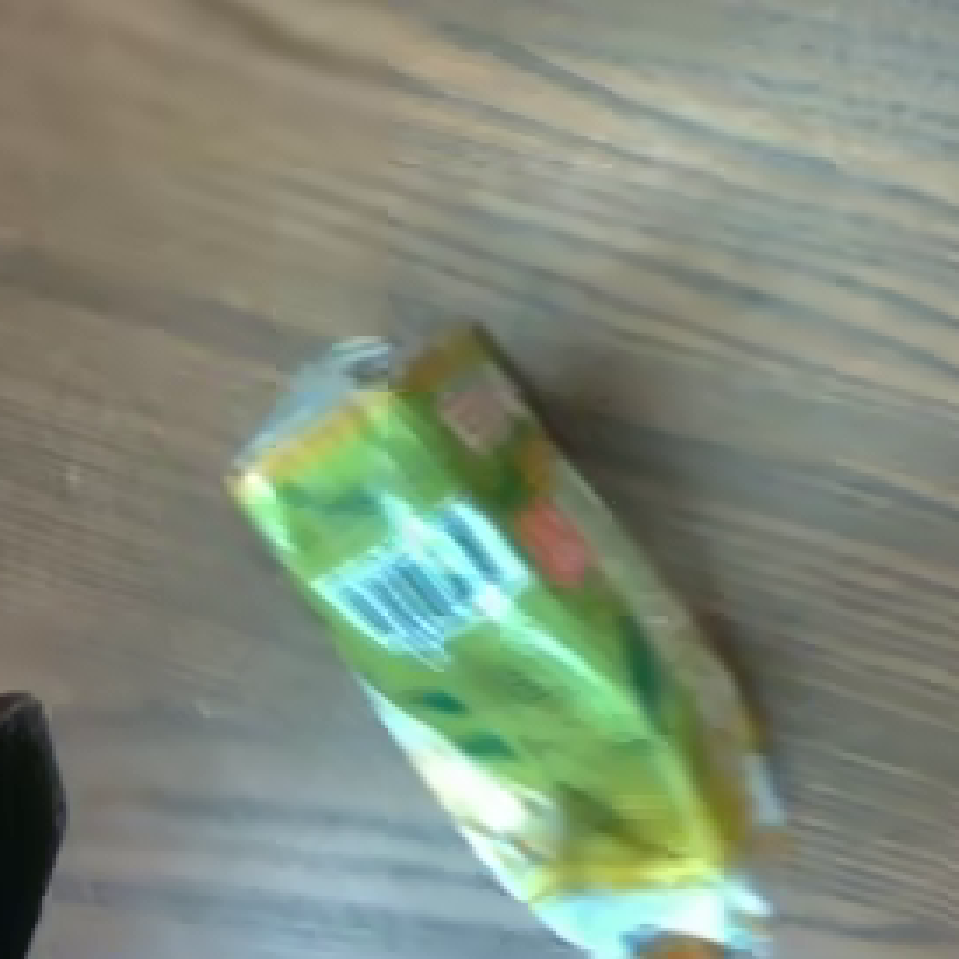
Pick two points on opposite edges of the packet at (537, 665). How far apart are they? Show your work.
Physical size ≈ 6.4 cm
Opposite edges: (406, 759), (662, 576)
Apparent size = sqrt((662 - 406)^2 + (759 - 576)^2) = 315 px
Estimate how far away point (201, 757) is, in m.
0.258
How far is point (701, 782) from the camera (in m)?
0.208
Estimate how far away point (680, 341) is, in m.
0.247
